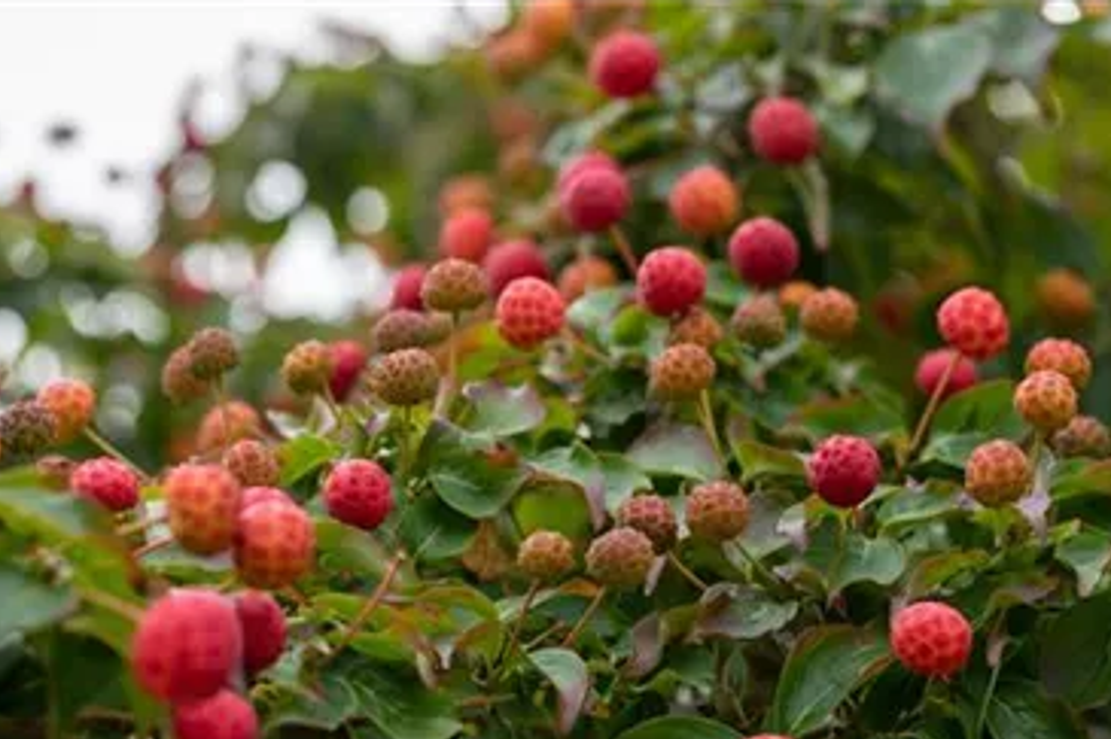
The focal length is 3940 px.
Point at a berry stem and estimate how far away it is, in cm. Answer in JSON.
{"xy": [926, 412], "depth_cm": 101.2}
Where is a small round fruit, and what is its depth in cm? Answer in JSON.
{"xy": [187, 646], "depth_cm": 70.9}
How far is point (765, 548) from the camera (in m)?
0.918
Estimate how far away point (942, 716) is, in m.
0.899
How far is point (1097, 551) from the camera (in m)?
0.900
